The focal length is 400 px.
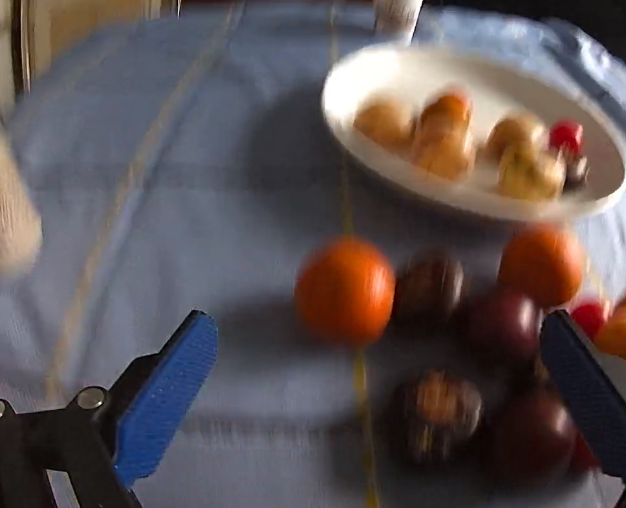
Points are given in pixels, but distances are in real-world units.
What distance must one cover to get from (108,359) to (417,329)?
16.1cm

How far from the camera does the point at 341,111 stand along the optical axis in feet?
0.942

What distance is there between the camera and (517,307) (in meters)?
0.166

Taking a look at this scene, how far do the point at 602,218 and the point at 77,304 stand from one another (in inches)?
14.51

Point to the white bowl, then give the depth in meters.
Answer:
(610, 192), 0.222 meters

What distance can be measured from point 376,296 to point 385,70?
26.0cm

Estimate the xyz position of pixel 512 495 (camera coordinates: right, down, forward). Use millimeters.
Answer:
(80, 109, 134)

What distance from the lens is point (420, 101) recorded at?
1.127ft

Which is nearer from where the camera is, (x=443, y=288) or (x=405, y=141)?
(x=443, y=288)

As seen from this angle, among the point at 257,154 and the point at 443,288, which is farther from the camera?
the point at 257,154

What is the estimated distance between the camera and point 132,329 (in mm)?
195

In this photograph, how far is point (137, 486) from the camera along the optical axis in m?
0.143

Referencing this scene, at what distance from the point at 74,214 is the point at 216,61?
0.843ft

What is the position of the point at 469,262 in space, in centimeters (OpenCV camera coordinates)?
(9.2, 0.7, 22.4)

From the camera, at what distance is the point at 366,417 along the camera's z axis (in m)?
0.167

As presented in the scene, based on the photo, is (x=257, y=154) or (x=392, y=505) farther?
(x=257, y=154)

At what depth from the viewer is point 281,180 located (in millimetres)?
271

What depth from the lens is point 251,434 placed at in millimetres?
163
